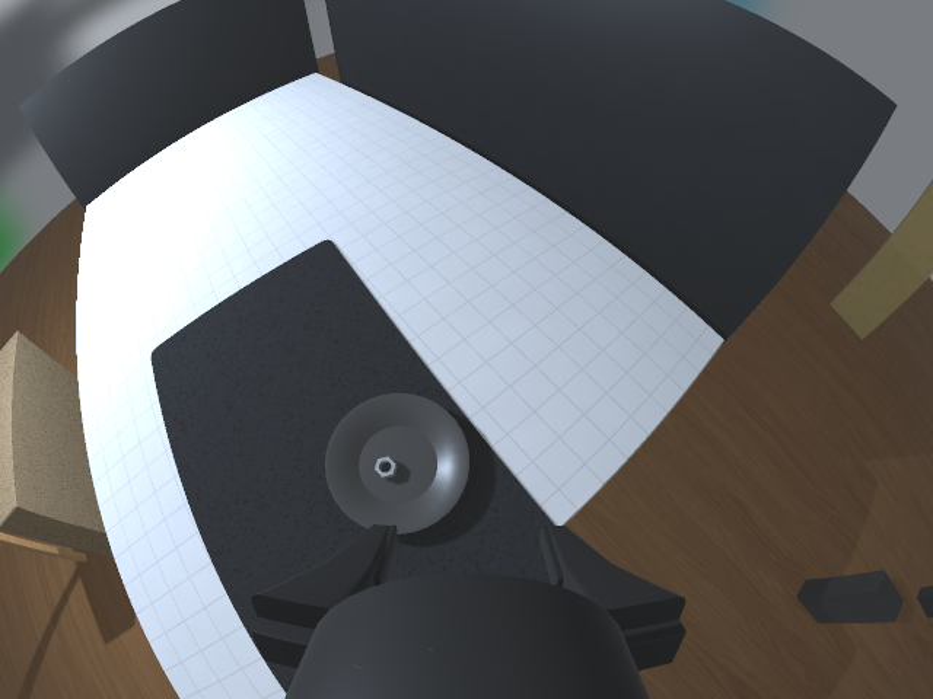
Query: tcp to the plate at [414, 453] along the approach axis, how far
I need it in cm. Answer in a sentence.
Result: In the gripper's forward direction, the gap from the tips to the plate at [414, 453] measures 24.8 centimetres.
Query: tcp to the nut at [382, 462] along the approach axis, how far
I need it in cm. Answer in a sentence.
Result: In the gripper's forward direction, the gap from the tips to the nut at [382, 462] measures 23.5 centimetres.
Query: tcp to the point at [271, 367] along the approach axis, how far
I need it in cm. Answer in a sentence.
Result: In the gripper's forward direction, the gap from the tips to the point at [271, 367] measures 31.1 centimetres.
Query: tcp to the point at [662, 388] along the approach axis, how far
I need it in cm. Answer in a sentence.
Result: In the gripper's forward direction, the gap from the tips to the point at [662, 388] measures 29.7 centimetres.
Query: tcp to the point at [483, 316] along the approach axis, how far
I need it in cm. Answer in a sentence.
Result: In the gripper's forward direction, the gap from the tips to the point at [483, 316] measures 35.8 centimetres.
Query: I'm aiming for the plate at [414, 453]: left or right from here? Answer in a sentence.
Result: Compared with the jaws, the plate at [414, 453] is off to the left.
